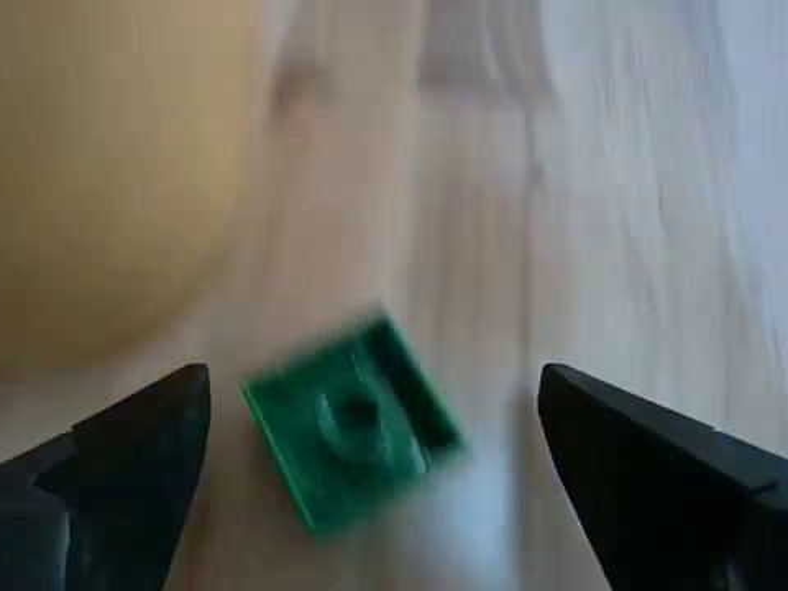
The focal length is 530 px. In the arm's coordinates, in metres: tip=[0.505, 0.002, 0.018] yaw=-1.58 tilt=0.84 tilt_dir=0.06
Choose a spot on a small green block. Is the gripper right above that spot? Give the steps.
Small green block: pixel (353, 417)
Where the gripper would land: (374, 387)
Offset right in the picture ≈ -0.005 m
Offset up in the picture ≈ -0.008 m
Picture right, in the arm's axes = (cos(yaw), sin(yaw)) = (cos(-1.58), sin(-1.58)) = (-0.009, -1.000)
Picture up, in the arm's axes = (-sin(yaw), cos(yaw)) = (1.000, -0.009)
Move = offset right * picture right + offset up * picture up = -0.005 * (-0.009, -1.000) + (-0.008) * (1.000, -0.009) = (-0.008, 0.005) m
Goal = tip + move = (0.505, 0.002) + (-0.008, 0.005) = (0.497, 0.007) m
Distance to move = sqrt((-0.008)^2 + 0.005^2) = 0.009 m
Lined up (within 0.02 m)? 0.009 < 0.02, so yes
